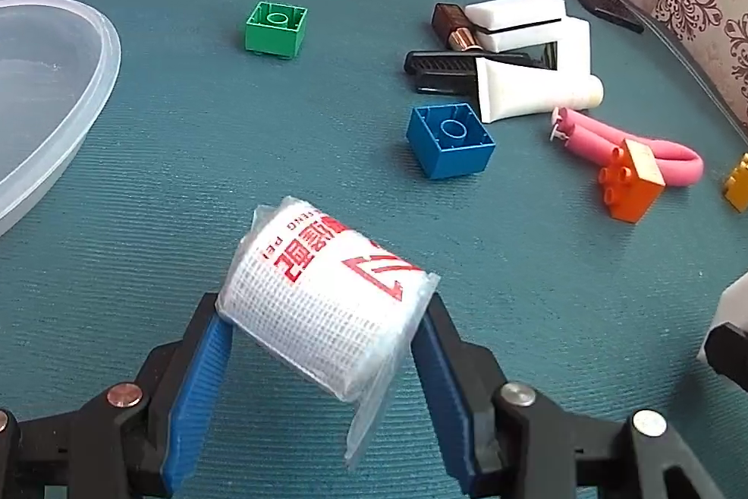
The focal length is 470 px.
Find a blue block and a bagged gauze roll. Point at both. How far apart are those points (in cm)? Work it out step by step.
Blue block: at (448, 137), depth ≈ 21.2 cm
Bagged gauze roll: at (326, 298), depth ≈ 9.6 cm
Gap across the image ≈ 7.5 cm
Depth gap = 21.2 − 9.6 = 11.6 cm
Total distance = √(gap across the image² + depth gap²) = √(7.5² + 11.6²) = 13.8 cm
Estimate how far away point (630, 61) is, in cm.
35.1
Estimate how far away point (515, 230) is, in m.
0.20
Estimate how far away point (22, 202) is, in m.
0.15
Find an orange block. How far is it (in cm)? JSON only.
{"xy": [633, 182], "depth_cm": 19.8}
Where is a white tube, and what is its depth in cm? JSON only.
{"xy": [511, 90], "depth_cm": 25.4}
